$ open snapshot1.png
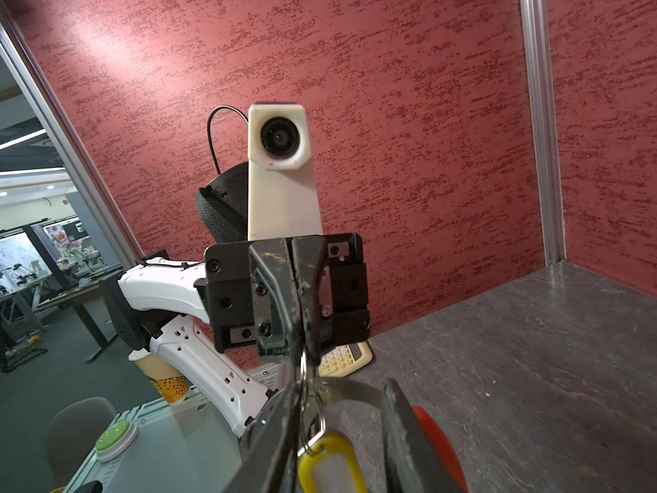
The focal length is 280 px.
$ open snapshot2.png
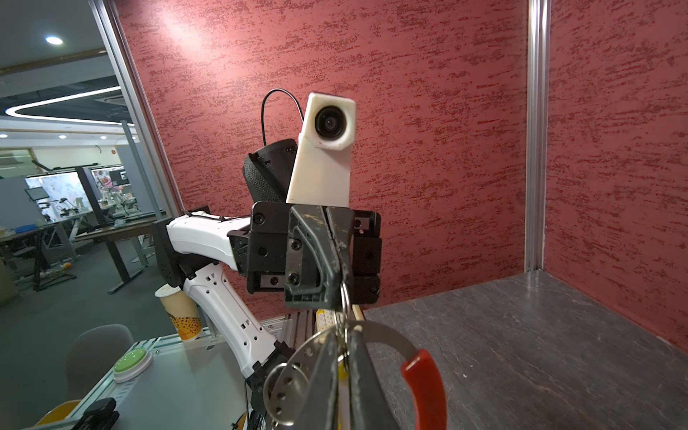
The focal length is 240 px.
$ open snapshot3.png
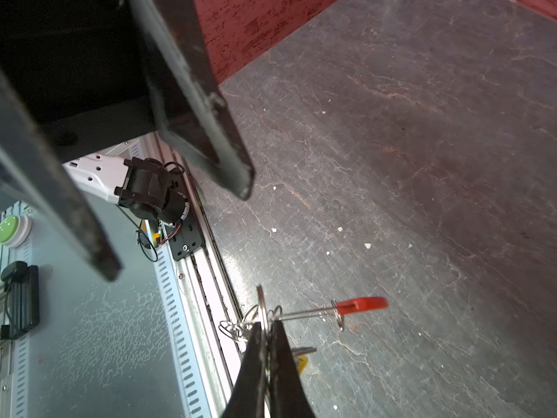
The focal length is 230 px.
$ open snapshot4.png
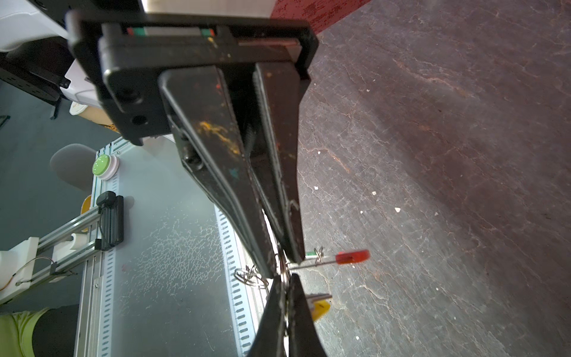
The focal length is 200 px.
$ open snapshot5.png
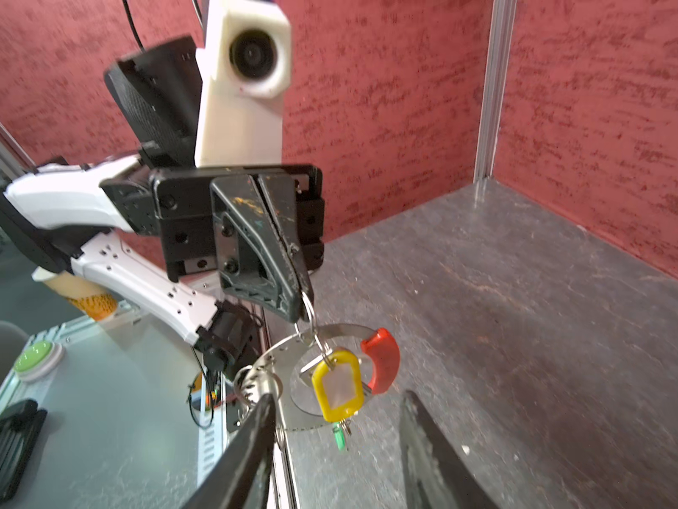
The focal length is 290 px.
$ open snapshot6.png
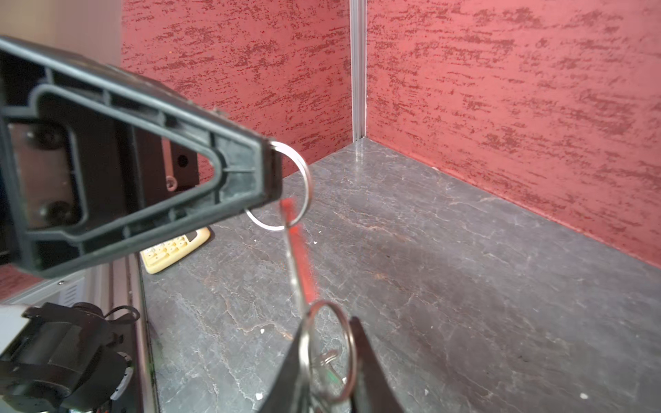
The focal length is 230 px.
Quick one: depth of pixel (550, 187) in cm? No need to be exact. 47 centimetres
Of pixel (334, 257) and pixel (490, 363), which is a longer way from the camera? Pixel (334, 257)
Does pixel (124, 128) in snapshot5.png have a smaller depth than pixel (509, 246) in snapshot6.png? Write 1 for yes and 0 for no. 0
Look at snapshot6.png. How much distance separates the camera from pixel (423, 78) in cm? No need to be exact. 59 centimetres
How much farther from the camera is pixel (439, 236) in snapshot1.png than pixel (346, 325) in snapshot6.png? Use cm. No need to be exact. 63 centimetres
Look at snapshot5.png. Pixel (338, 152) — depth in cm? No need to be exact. 70 centimetres
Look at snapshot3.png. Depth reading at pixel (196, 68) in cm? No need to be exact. 7 centimetres
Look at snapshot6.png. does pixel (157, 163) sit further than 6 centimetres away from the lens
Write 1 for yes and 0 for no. 1
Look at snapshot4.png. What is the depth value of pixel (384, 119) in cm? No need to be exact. 44 centimetres
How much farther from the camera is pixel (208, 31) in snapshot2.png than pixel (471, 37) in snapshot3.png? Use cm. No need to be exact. 12 centimetres
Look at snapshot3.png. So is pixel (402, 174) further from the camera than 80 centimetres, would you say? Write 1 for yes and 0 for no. 0
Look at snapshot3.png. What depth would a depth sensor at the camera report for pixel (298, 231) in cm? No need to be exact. 42 centimetres
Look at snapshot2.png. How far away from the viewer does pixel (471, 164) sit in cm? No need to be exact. 70 centimetres
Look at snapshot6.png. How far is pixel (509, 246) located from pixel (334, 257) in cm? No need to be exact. 33 centimetres
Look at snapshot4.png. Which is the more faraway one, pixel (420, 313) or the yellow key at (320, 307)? Pixel (420, 313)
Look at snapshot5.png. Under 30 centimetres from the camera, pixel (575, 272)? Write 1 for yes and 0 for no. 0
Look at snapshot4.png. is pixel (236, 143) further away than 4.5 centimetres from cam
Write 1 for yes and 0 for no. 1
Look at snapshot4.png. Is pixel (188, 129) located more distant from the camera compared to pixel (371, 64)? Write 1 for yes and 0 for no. 0
